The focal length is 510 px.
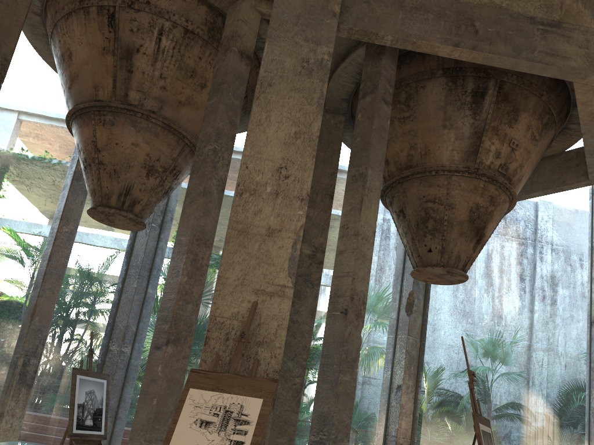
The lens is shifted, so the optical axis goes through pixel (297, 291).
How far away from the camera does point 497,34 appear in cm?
594

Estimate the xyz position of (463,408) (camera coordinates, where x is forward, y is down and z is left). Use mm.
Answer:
(46347, 10688, -15110)

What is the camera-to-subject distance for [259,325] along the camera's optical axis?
13.2ft

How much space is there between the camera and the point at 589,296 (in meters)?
42.3

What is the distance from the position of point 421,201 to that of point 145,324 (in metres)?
30.2

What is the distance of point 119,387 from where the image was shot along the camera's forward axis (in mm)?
9209

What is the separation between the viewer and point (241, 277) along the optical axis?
4111 millimetres

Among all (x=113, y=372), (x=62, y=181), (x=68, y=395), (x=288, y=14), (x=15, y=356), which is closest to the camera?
(x=288, y=14)

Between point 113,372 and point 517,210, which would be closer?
point 113,372

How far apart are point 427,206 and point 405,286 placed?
3.18 meters

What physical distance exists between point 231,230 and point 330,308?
193cm

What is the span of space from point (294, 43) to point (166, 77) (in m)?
2.70

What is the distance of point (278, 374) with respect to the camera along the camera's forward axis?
3949 millimetres

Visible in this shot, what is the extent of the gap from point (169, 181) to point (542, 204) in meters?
51.1

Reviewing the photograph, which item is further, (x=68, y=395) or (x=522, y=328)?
(x=522, y=328)

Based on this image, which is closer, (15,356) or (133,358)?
(15,356)

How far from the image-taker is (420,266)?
7331 millimetres

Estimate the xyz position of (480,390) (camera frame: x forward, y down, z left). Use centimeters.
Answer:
(4364, 852, -1572)

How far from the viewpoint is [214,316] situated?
4.02 meters

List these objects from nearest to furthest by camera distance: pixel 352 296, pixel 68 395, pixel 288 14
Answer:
1. pixel 288 14
2. pixel 352 296
3. pixel 68 395

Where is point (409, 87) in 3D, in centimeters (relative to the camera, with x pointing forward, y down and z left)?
(698, -280, -154)

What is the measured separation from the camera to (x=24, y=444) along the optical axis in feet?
19.5

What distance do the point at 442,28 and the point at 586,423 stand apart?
42839mm
